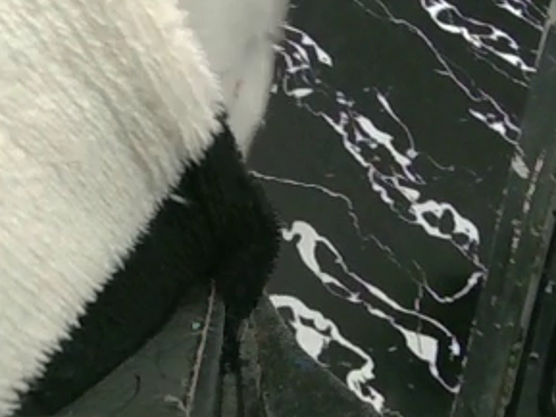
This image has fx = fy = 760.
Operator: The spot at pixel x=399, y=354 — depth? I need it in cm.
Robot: 35.6
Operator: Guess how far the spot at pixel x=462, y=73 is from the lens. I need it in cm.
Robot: 47.6
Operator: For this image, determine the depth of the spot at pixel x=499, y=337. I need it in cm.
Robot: 39.4
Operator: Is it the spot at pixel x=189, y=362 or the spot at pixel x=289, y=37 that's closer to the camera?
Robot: spot at pixel x=189, y=362
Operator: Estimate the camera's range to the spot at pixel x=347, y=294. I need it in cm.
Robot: 35.7
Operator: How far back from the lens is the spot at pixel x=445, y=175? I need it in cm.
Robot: 42.7
